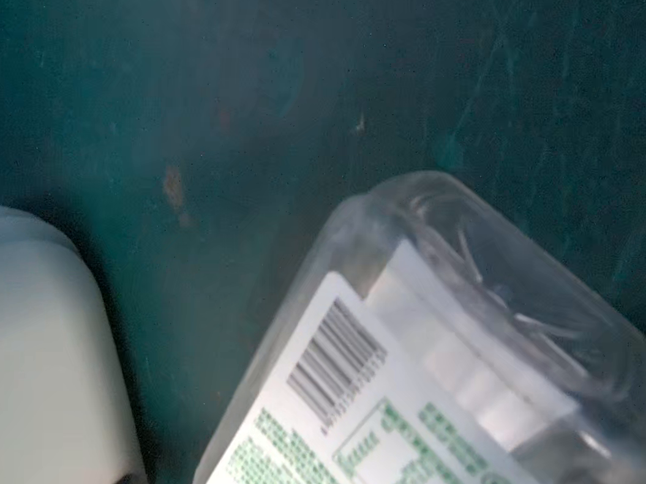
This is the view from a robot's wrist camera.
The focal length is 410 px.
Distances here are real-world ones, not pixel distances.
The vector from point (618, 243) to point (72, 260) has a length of 21 centimeters.
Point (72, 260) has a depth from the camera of 20 centimeters.
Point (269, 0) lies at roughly 12 centimeters from the camera.
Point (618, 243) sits 8 centimeters from the camera.
